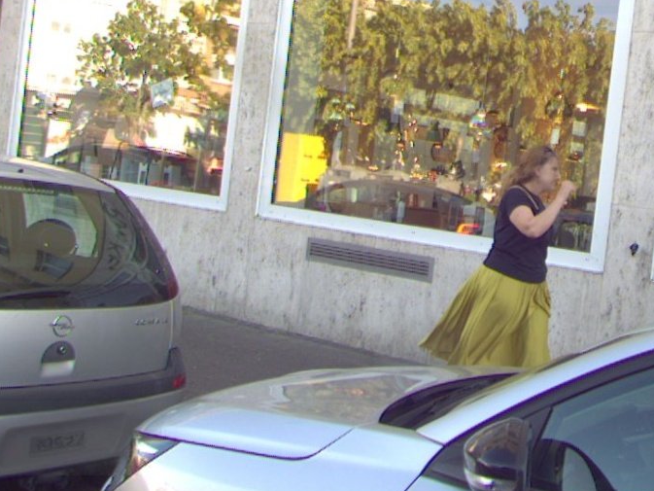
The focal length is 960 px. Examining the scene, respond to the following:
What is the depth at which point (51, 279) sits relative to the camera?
383cm

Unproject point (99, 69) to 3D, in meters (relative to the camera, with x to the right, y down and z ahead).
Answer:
(-2.55, -1.96, 11.49)

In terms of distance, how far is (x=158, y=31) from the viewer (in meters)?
12.0

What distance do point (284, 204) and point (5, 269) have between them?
190 inches

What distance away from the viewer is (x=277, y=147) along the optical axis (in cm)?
838

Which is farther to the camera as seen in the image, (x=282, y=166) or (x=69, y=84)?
(x=69, y=84)

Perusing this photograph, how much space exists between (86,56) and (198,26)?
474cm

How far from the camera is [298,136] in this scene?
8.64 m

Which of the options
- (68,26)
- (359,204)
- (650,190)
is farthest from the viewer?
(68,26)

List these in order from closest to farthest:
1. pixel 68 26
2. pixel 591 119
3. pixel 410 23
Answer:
pixel 68 26, pixel 410 23, pixel 591 119

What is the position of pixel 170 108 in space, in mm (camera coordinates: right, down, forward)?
(-1529, -1329, 9961)

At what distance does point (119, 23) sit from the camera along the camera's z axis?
11569mm

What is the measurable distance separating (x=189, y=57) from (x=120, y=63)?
165 inches

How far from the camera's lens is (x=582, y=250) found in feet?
23.2

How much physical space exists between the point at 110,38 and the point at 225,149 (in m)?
3.14

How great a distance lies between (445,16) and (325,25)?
670 cm

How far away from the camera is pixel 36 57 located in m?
10.8

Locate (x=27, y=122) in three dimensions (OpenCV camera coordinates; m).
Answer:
(-3.10, -1.26, 10.75)

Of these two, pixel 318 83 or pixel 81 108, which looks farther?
pixel 81 108

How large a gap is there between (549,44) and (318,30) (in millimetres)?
4447

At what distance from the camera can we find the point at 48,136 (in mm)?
10997

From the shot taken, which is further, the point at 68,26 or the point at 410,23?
the point at 410,23

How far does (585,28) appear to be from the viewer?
1118cm
